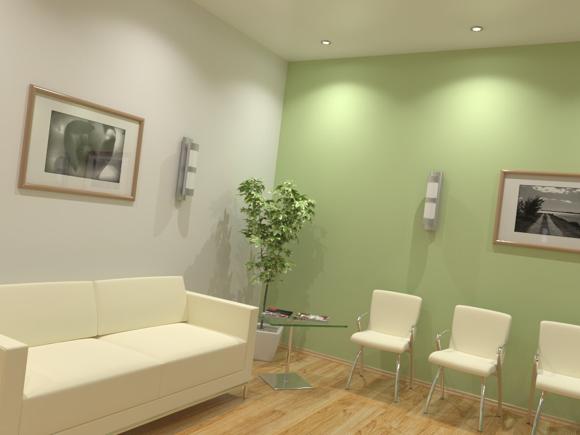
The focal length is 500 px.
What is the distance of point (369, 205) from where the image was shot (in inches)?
211

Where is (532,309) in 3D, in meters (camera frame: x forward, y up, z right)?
(4.51, -0.83, 2.17)

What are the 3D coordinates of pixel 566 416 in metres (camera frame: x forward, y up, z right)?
(4.32, -1.71, 2.38)

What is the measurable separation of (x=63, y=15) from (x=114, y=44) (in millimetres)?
449

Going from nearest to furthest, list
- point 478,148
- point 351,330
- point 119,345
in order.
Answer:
point 119,345
point 478,148
point 351,330

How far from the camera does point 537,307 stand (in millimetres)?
4486

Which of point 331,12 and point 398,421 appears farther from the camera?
point 331,12

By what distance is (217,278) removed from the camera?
5.28 m

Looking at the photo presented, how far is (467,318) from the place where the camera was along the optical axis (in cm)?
459

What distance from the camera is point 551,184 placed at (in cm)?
449

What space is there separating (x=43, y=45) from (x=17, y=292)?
5.47 ft

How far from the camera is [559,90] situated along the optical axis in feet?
14.8

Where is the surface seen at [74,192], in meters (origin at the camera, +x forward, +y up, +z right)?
(3.70, 0.18, -1.59)

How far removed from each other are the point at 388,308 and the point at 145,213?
251 cm

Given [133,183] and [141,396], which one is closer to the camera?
[141,396]

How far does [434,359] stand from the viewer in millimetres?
4169

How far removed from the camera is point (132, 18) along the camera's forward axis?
13.2 ft

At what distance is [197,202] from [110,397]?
7.70 ft

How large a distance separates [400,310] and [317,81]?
2.73m

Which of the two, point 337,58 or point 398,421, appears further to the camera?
point 337,58

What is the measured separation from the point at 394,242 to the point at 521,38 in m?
2.23

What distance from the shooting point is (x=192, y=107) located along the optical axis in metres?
4.70

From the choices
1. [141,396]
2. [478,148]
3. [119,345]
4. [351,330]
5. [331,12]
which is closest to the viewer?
[141,396]
